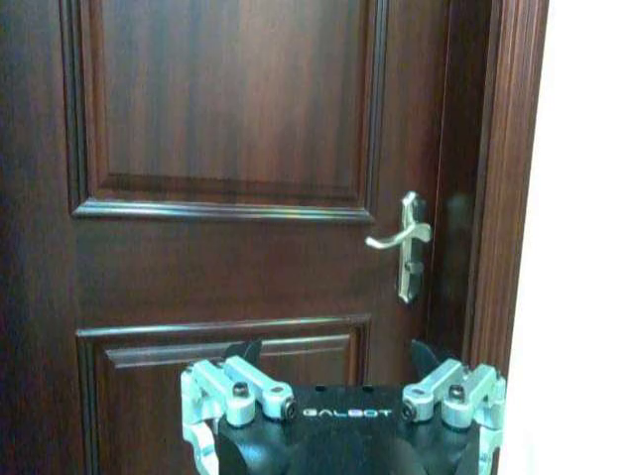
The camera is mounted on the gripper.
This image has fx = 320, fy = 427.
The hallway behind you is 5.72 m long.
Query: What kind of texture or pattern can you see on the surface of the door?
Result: Dark wood grain
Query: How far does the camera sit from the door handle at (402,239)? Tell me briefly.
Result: The depth of the door handle at (402,239) is 50.8 cm.
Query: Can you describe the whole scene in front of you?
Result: I'm facing a closed, dark brown door with raised panel moulding and a silvery lever on its right side. A matching wooden frame and a bright white wall are to the right. My black and silver gripper is at the bottom of the view.
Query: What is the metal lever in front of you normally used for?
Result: Opening the door
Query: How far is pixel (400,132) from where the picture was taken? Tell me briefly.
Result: The camera depth at pixel (400,132) is 53.0 cm.
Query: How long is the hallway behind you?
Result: 5.72 m
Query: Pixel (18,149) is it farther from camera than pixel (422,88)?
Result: no
